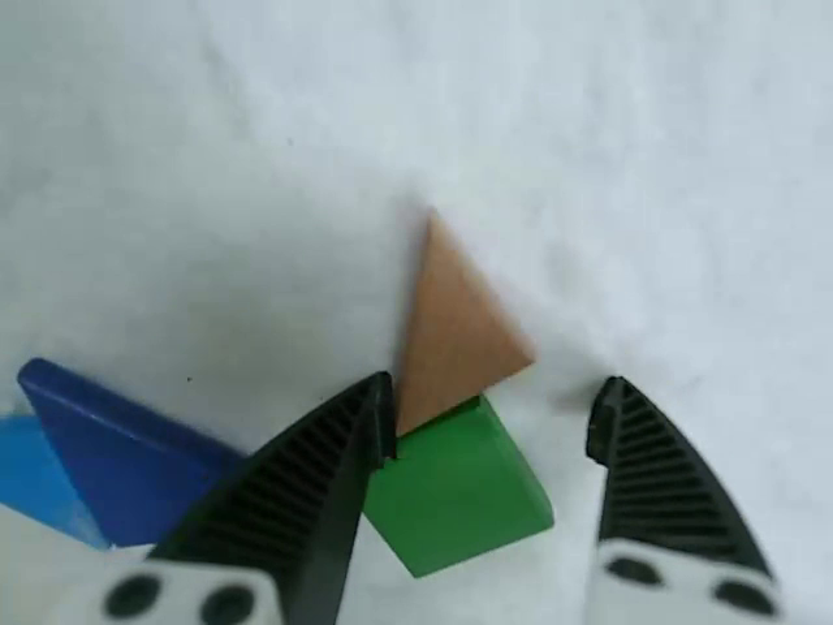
Could you estimate how far the tan triangle is from the camera? A rough figure will do. Answer: 11 cm
Could you estimate how far the green square is from the camera? A rough figure will do. Answer: 12 cm
width of the green square? A rough figure will do. Answer: 4 cm
